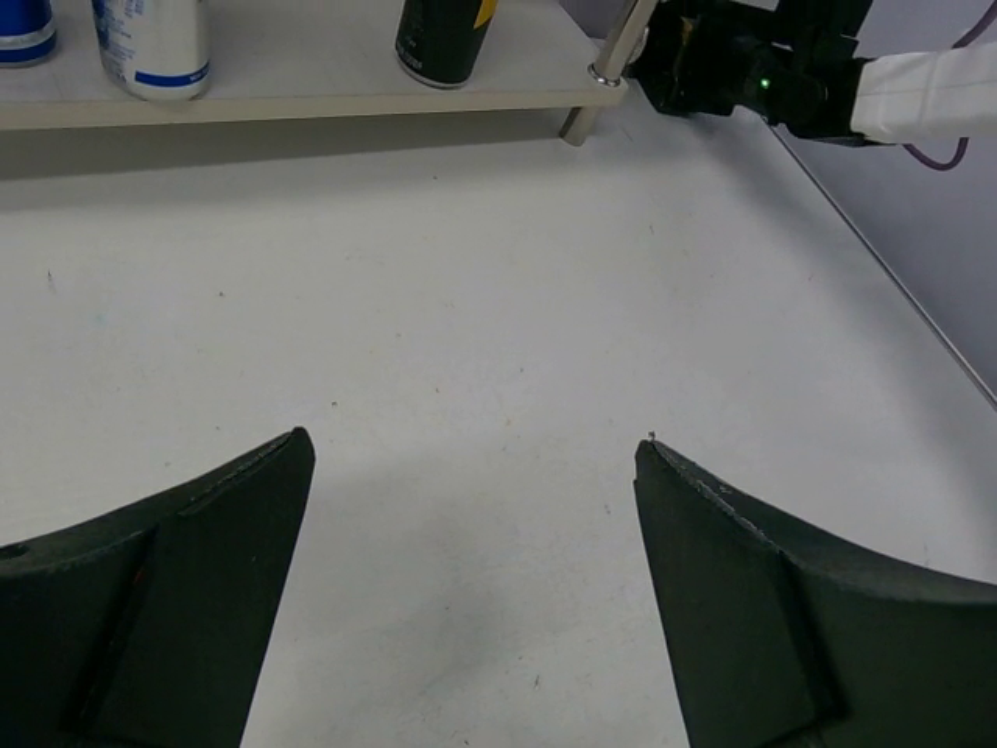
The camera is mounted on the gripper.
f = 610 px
In this image, the depth of the dark can seen at <441, 31> is roughly 38.6 cm.
Seen from the wrist camera, the dark can seen at <441, 31> is offset from the fingertips by 3.3 cm left.
